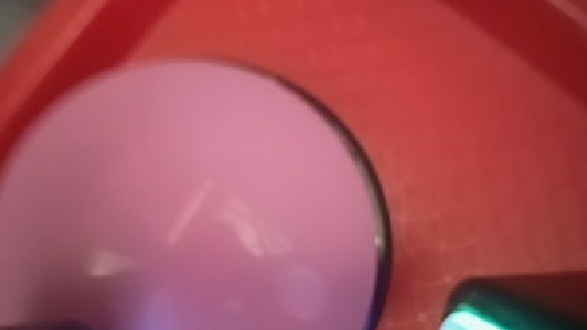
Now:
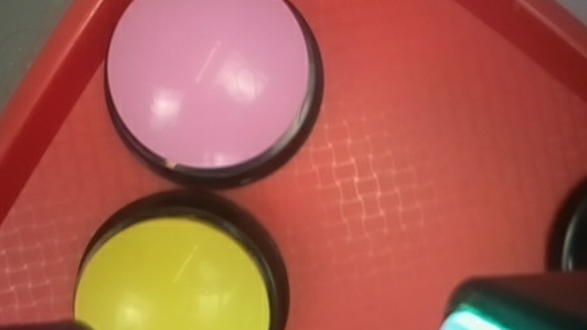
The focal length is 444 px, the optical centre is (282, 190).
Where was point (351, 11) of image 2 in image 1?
[431, 126]
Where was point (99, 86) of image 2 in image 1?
hidden
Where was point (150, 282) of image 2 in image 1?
out of view
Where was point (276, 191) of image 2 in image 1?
out of view
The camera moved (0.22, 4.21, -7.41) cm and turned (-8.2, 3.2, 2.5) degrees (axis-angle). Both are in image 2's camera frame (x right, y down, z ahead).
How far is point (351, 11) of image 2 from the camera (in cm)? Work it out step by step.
Same point in image 1: (431, 126)
Lens distortion: small
Corrected for the turn = (431, 126) rotated by (8.2, -3.2, -2.5) degrees = (404, 55)
Shift in x = 404 − 351 = 53 px
Pixels from centre = 404 − 282 = 122 px
Depth = (focal length × move right − pixels from centre × move ahead) ÷ shift = (444 × 0.22 − 122 × (-7.41)) ÷ 53 = (97.68 − (-904.02)) ÷ 53 = 1001.7 ÷ 53 = 18.9 cm
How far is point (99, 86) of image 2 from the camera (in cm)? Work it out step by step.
Same point in image 1: hidden, so can't triangulate
Estimated depth ≈ 18.4 cm
